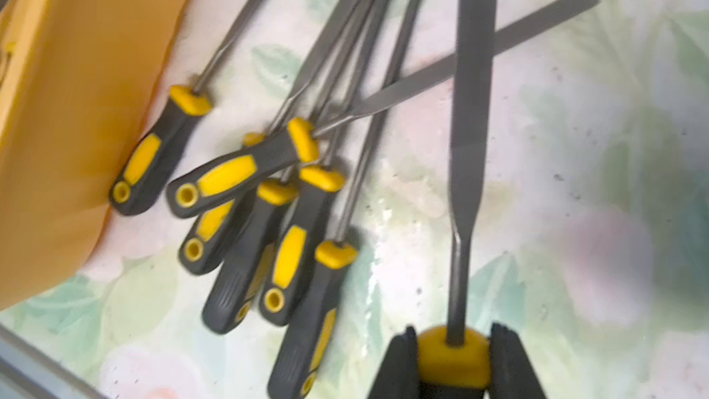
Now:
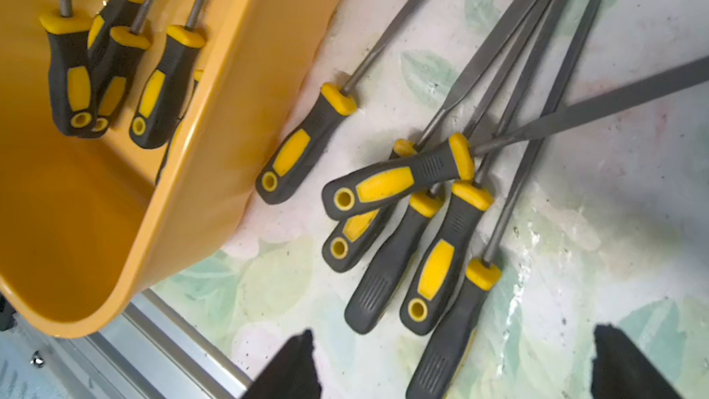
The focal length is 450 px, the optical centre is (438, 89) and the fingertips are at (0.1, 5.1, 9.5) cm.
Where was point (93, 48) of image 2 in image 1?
out of view
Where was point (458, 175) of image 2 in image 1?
[299, 158]
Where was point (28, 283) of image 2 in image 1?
out of view
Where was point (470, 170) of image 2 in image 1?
[312, 151]
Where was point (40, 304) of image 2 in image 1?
out of view
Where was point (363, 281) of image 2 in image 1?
[218, 279]
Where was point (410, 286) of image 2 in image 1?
[266, 277]
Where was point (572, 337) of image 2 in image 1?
[427, 305]
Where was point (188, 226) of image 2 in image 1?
[18, 243]
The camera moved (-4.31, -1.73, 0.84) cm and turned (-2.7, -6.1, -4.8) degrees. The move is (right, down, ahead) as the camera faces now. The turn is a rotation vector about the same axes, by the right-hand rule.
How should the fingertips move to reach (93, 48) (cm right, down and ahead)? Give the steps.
Match in image 1: out of view, so can't triangulate
Depth by eye ≈ 23.4 cm
Right of the camera = (x - centre x) × depth / focal length = (93 - 438) × 23.4 / 450 = -17.9 cm
Down from the camera = (y - centre y) × depth / focal length = (48 - 89) × 23.4 / 450 = -2.1 cm
Offset = (right, down, depth) - fingertips = (-17.9, -2.1, 23.4) - (0.1, 5.1, 9.5) = (-18.0, -7.2, 13.9) cm
Between the fingers? no
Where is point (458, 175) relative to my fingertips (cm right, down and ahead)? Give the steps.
Match in image 1: (299, 158)
Lens distortion: small
With the camera's turn undone = (299, 158) rotated by (2.7, 6.1, 4.8) degrees = (346, 125)
Disparity in x = 346 - 458 = -112 px
Pixels from centre = 346 - 438 = -92 px
Depth = (focal length × move right - pixels from centre × move ahead) / disparity = (450 × (-4.31) - (-92) × 0.84) / (-112) = (-1939.5 - (-77.28)) / (-112) = -1862.22 / (-112) = 16.6 cm
Right of the camera ≈ 0.7 cm
Down from the camera ≈ 3.0 cm
Offset = (right, down, depth) - fingertips = (0.7, 3.0, 16.6) - (0.1, 5.1, 9.5) = (0.6, -2.1, 7.1) cm
Between the fingers? no
